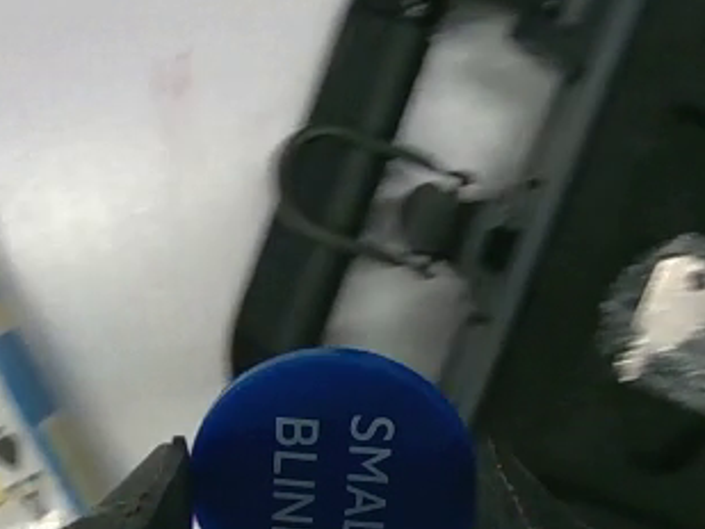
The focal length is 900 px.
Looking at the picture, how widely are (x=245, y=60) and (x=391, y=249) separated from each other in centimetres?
6.6

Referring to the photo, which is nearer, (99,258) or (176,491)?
(176,491)

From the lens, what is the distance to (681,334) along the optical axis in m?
0.21

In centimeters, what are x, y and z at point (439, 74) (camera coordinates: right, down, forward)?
(2.3, -4.9, 23.8)

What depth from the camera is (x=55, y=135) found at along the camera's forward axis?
24.7 centimetres

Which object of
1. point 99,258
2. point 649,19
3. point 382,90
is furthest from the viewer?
point 99,258

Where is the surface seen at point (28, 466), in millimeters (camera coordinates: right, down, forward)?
(-85, 53, 233)

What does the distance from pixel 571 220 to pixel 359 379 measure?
7.9 cm

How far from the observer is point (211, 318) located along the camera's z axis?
251mm

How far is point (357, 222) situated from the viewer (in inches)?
8.92

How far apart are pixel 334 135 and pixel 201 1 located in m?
0.06

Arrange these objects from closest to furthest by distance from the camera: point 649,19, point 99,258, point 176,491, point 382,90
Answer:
point 176,491 → point 649,19 → point 382,90 → point 99,258

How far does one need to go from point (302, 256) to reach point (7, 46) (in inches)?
3.84

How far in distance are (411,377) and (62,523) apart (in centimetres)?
13.8

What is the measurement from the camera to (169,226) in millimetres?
249

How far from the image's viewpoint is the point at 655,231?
209mm

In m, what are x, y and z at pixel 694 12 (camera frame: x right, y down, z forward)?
(0.073, -0.053, 0.193)

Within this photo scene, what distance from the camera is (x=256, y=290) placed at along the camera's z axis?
236mm

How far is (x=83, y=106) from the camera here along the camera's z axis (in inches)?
9.69

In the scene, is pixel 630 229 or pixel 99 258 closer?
pixel 630 229

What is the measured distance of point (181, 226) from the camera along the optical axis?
0.25m

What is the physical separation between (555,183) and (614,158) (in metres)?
0.01
